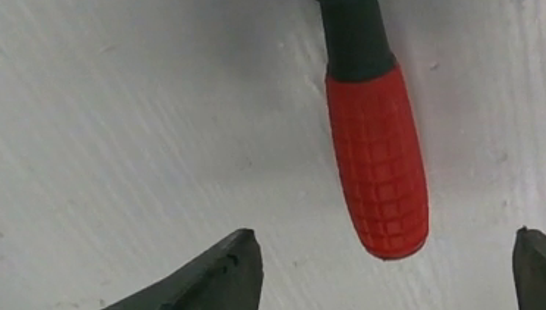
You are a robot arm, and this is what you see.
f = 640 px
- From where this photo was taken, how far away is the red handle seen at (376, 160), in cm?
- Close to 15.6 centimetres.
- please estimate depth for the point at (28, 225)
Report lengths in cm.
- Maybe 21.0 centimetres.
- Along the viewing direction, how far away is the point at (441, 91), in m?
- Somewhere near 0.165 metres.
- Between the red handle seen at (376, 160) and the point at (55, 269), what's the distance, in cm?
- About 12.0 centimetres.
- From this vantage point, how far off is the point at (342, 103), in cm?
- I'd estimate 15.3 centimetres.
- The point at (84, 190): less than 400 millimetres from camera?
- Yep
